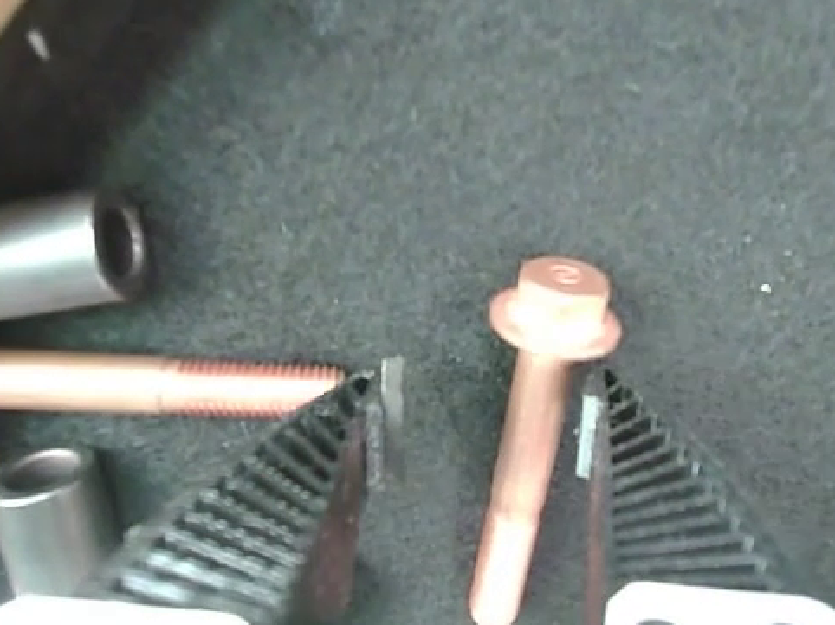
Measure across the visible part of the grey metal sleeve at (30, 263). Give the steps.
Real span ≈ 1.7 cm
Endpoints: (21, 203), (38, 313)
Span in pixels = √((38 − 21)² + (313 − 203)²) = 111 px
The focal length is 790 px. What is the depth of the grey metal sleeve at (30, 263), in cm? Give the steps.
Distance from the camera = focal length × real span / span in pixels = 790 × 1.7 / 111 = 12.1 cm
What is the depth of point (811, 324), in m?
0.136
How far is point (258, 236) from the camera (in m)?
0.130
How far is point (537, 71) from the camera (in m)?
0.120
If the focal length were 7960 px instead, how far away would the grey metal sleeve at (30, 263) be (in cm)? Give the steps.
Distance from the camera = focal length × real span / span in pixels = 7960 × 1.7 / 111 = 121.9 cm
